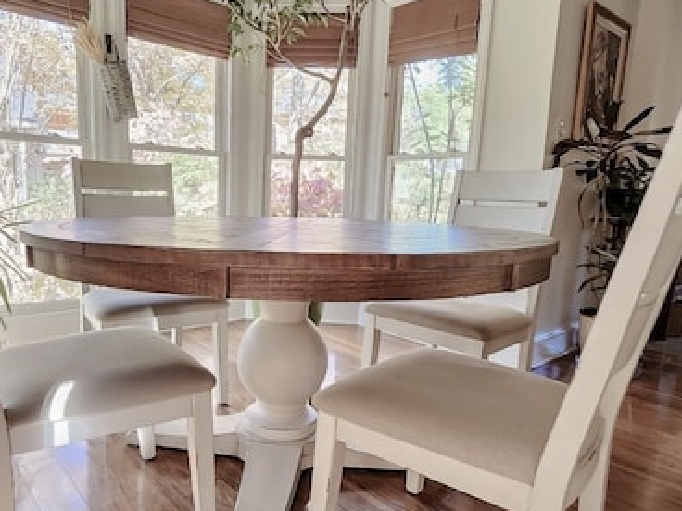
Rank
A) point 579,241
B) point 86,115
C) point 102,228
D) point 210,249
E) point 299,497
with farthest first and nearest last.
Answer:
point 579,241
point 86,115
point 299,497
point 102,228
point 210,249

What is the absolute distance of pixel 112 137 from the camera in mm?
2419

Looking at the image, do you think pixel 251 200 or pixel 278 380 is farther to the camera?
pixel 251 200

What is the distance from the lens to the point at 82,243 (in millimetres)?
818

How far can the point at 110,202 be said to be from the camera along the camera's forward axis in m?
1.84

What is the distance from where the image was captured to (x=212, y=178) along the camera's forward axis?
2945mm

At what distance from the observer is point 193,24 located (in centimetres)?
136

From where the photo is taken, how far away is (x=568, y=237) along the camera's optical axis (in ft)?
8.74

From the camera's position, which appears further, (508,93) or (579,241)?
(579,241)

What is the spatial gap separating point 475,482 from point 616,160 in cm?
211

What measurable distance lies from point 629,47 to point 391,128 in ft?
3.13

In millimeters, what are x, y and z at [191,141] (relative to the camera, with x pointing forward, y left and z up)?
(2849, 872, 651)

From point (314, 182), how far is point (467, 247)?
6.17ft

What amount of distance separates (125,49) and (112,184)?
48 cm

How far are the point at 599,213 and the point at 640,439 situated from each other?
1162 mm

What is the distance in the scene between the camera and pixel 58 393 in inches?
34.9

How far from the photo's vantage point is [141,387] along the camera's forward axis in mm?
963

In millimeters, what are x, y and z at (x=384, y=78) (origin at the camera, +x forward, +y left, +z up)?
(1924, -141, 641)

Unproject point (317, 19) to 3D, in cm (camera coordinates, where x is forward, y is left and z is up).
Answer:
(113, 6, 51)

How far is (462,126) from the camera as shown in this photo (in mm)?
2136

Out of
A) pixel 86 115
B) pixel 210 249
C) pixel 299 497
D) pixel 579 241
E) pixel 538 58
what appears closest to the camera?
pixel 210 249

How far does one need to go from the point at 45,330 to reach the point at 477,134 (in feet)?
6.03

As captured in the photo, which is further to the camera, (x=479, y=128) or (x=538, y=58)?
(x=479, y=128)
